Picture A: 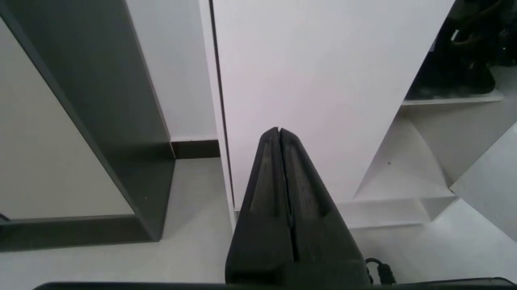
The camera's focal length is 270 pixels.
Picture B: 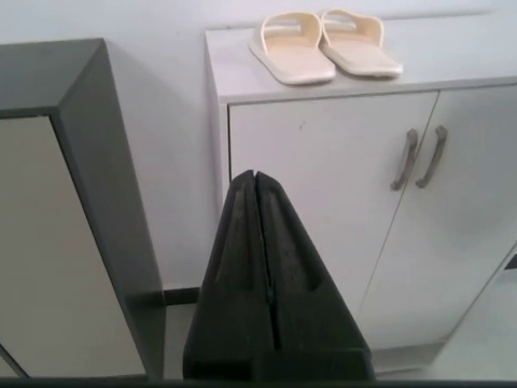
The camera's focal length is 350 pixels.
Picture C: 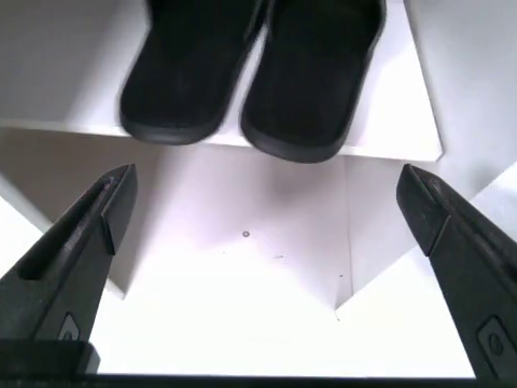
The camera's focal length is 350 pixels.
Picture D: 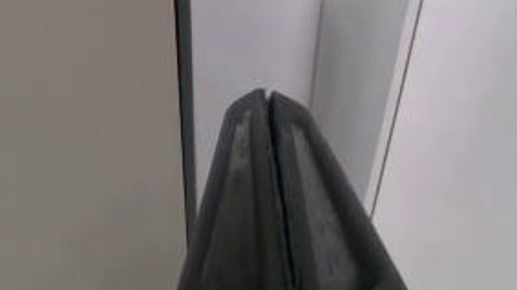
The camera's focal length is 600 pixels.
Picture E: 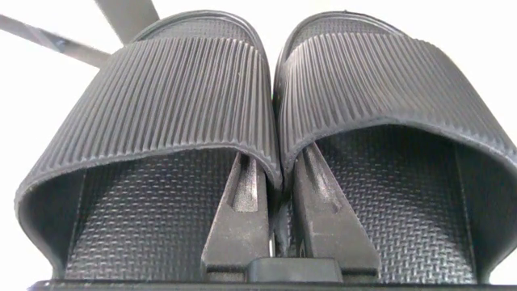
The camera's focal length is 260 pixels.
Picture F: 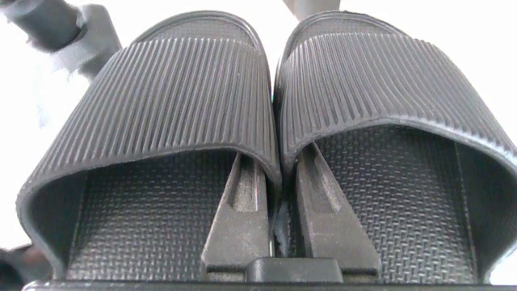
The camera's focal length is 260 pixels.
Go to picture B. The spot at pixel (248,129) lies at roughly 34cm from the camera.
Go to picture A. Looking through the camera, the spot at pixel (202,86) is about 63cm away.
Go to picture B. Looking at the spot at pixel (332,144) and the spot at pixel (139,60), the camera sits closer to the spot at pixel (332,144).
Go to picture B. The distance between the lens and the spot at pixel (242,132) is 35cm.
